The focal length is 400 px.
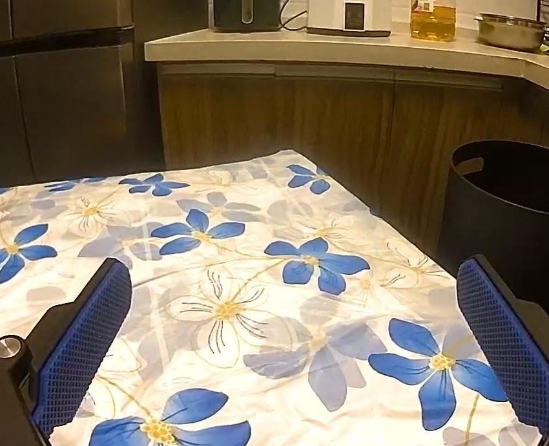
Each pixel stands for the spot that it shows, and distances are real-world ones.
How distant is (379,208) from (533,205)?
0.58m

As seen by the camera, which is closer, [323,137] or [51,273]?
[51,273]

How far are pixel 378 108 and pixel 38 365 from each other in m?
0.97

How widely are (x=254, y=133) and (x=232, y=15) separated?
0.42 meters

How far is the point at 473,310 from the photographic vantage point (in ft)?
0.34

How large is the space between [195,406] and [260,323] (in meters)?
0.09

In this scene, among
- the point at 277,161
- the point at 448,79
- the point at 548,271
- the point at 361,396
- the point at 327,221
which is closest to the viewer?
the point at 361,396

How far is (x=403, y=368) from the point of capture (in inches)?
10.88

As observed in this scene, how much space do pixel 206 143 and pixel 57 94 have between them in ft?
1.40

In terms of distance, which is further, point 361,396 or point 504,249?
point 504,249

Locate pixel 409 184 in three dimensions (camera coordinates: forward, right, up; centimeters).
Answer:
(103.0, 36.2, 9.7)

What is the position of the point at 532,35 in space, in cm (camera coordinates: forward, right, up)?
(101.5, 86.4, 58.9)

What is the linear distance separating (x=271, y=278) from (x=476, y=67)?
2.614 ft

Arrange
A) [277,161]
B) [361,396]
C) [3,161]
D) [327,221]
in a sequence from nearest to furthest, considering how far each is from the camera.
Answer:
[361,396]
[327,221]
[277,161]
[3,161]

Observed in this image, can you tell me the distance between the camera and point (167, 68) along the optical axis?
951mm

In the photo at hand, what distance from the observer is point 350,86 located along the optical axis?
917 millimetres

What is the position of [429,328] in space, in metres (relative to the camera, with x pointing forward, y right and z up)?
(0.308, 0.127, -0.092)

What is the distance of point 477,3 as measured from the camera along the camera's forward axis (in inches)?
47.12

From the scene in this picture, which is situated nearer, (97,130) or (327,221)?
(327,221)

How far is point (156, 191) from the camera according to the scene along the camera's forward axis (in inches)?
20.64

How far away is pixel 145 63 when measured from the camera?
0.94 meters

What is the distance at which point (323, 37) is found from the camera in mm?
981

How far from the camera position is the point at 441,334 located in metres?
0.30
